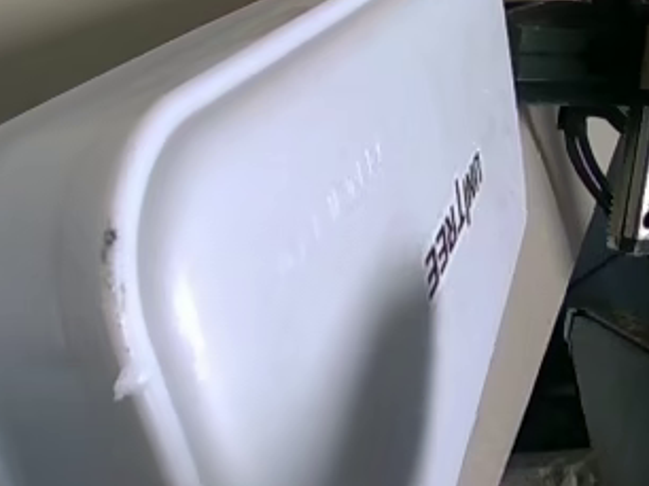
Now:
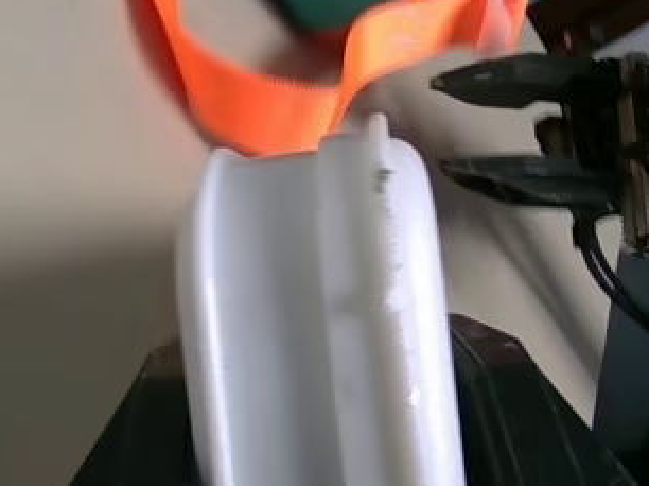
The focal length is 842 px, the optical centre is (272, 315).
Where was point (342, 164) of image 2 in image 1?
moved
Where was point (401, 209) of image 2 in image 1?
moved
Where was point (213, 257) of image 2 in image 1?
moved
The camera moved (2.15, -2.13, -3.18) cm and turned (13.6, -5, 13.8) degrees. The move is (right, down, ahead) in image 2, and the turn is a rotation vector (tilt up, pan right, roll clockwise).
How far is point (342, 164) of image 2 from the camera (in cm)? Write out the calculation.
In image 1: it moved, so can't triangulate
Depth by eye ≈ 9.0 cm
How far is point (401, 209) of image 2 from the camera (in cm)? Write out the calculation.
In image 1: it moved, so can't triangulate
Depth by eye ≈ 8.9 cm
